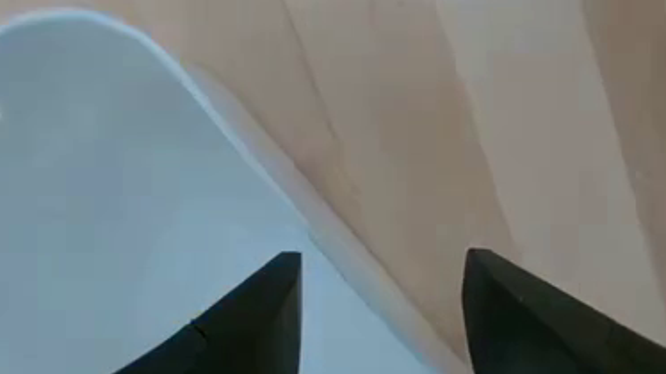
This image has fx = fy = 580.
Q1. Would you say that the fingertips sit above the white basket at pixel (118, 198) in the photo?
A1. no

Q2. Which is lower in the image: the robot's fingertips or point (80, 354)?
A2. point (80, 354)

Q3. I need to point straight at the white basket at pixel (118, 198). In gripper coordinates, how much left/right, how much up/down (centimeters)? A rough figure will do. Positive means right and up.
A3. [-8, -2]

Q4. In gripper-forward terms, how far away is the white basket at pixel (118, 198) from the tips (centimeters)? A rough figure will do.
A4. 9

